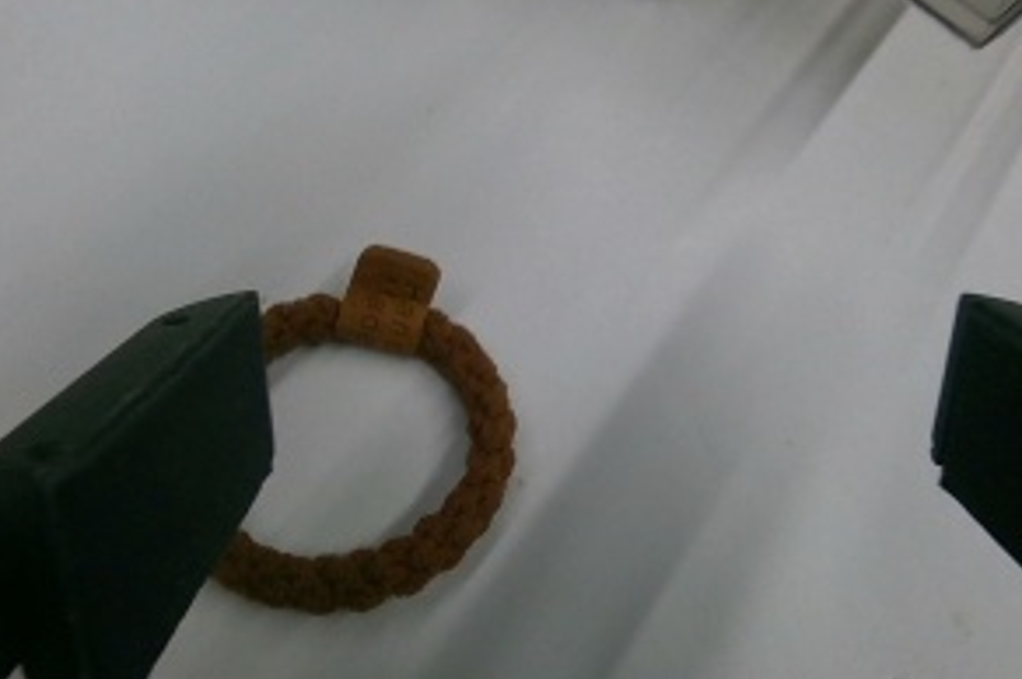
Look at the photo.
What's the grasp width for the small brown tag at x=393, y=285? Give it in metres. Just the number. 0.014
